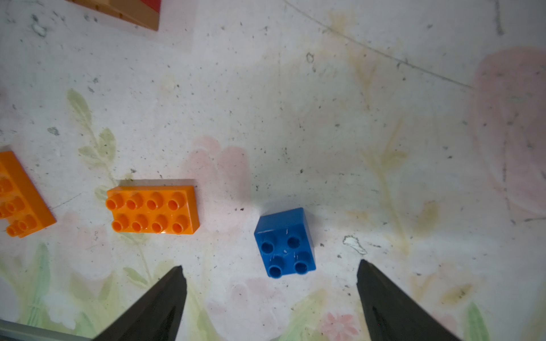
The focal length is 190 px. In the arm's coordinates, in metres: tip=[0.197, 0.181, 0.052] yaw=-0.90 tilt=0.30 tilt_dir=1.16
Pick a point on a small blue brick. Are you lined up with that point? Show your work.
Small blue brick: at (281, 232)
Spot straight below the gripper: (276, 251)
Gap right in the picture ≈ 0.004 m
Gap up in the picture ≈ 0.011 m
Picture right, in the arm's axes = (cos(yaw), sin(yaw)) = (cos(-0.90), sin(-0.90)) = (0.622, -0.783)
Picture up, in the arm's axes = (-sin(yaw), cos(yaw)) = (0.783, 0.622)
Move = gap right * picture right + gap up * picture up = 0.004 * (0.622, -0.783) + 0.011 * (0.783, 0.622) = (0.011, 0.004) m
Target = tip + move = (0.197, 0.181) + (0.011, 0.004) = (0.208, 0.185) m
Length of the move = sqrt(0.011^2 + 0.004^2) = 0.012 m
Lined up (within 0.02 m)? 0.012 < 0.02, so yes
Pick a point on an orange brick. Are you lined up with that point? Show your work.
Orange brick: at (148, 209)
Spot straight below the gripper: (276, 251)
Gap right in the picture ≈ -0.089 m
Gap up in the picture ≈ 0.015 m
Picture right, in the arm's axes = (cos(yaw), sin(yaw)) = (cos(-0.90), sin(-0.90)) = (0.622, -0.783)
Picture up, in the arm's axes = (-sin(yaw), cos(yaw)) = (0.783, 0.622)
Move = gap right * picture right + gap up * picture up = -0.089 * (0.622, -0.783) + 0.015 * (0.783, 0.622) = (-0.044, 0.079) m
Target = tip + move = (0.197, 0.181) + (-0.044, 0.079) = (0.153, 0.260) m
Length of the move = sqrt((-0.044)^2 + 0.079^2) = 0.090 m
Lined up (within 0.02 m)? 0.090 >= 0.02, so no
